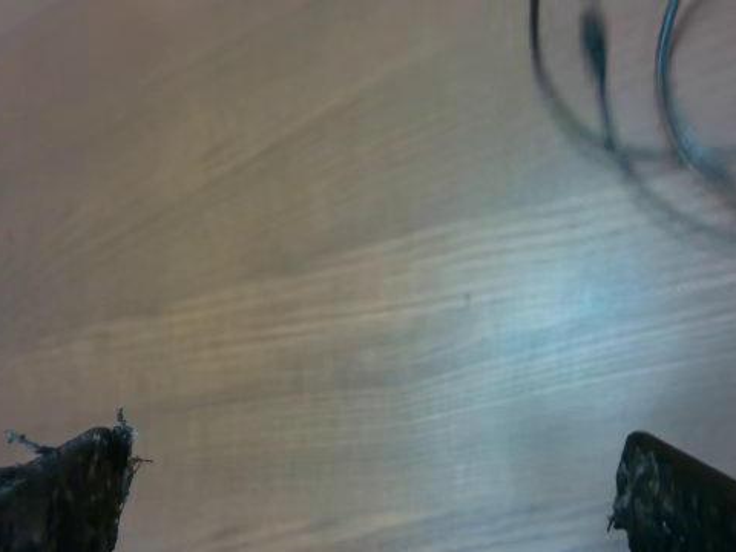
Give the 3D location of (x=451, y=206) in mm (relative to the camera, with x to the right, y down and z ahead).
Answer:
(52, -44, 309)

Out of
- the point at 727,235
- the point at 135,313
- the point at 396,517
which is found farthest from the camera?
the point at 135,313

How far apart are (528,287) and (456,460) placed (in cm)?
10.6

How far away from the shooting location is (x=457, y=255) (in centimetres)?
30.1

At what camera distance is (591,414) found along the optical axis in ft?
0.833

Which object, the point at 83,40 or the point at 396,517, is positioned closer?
the point at 396,517

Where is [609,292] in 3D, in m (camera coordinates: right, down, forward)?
(0.129, 0.009, 0.261)

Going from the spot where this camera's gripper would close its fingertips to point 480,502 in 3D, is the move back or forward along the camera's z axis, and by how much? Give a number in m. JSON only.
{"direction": "forward", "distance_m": 0.174}

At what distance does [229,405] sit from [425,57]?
277 millimetres

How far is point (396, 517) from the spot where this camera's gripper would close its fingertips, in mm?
220

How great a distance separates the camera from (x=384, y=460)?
11.68 inches

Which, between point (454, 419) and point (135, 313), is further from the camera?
point (135, 313)

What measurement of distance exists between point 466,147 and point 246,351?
20.5cm

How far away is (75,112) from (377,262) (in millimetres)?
382

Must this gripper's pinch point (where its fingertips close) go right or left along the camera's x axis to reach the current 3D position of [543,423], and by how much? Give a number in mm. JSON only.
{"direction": "right", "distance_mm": 92}

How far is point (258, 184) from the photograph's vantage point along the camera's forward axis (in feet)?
1.246

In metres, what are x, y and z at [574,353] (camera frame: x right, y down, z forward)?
(0.111, 0.041, 0.263)

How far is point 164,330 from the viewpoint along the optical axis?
0.392 meters

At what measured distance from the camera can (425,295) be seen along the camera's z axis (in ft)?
1.001

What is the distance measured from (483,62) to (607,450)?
0.242m

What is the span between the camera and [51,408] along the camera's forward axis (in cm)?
43.1

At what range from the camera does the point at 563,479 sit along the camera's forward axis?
253mm

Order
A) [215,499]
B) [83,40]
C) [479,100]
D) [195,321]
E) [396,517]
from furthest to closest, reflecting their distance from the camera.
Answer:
1. [83,40]
2. [195,321]
3. [215,499]
4. [479,100]
5. [396,517]

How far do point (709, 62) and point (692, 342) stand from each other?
15.2cm

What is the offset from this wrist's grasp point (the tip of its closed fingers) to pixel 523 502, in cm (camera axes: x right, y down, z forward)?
(8.0, 8.5, 16.5)

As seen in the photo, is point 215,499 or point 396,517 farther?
point 215,499

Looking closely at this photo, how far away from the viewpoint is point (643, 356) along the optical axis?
24.9 cm
